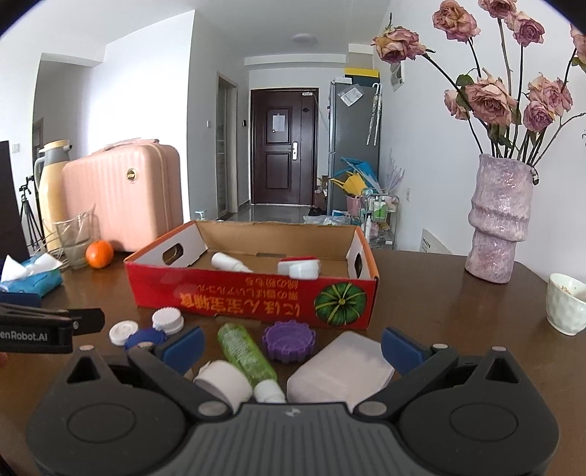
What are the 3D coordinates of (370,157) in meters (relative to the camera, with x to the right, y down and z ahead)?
(0.838, -1.172, 2.734)

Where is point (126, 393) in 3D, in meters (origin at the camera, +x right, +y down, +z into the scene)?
(-0.043, 0.033, 0.054)

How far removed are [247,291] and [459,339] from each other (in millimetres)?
268

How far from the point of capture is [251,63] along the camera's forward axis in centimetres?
358.1

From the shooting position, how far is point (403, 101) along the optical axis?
166.8 centimetres

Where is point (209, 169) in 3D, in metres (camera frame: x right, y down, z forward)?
(-1.044, -1.177, 3.117)

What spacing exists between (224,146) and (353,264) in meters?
3.793

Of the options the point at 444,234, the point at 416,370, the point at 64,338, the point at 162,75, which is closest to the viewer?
the point at 416,370

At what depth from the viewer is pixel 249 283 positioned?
30.3cm

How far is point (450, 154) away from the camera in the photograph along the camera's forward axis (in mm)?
1031

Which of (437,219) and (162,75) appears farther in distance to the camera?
(162,75)

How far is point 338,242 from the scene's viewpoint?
0.505 metres

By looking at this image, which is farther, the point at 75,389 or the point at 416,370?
the point at 416,370

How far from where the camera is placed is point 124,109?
7.511 feet

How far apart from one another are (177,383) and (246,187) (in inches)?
187.57

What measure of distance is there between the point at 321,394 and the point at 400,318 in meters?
0.196

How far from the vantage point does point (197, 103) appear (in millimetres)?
2470

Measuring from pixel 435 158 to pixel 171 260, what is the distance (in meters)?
1.344

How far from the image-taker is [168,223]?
54.2 cm

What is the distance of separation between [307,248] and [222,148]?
3.650 metres

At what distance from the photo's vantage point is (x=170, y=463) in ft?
0.119

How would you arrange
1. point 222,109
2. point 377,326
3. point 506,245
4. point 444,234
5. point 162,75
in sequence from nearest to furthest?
point 377,326, point 506,245, point 444,234, point 162,75, point 222,109

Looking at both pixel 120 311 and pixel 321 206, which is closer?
pixel 120 311
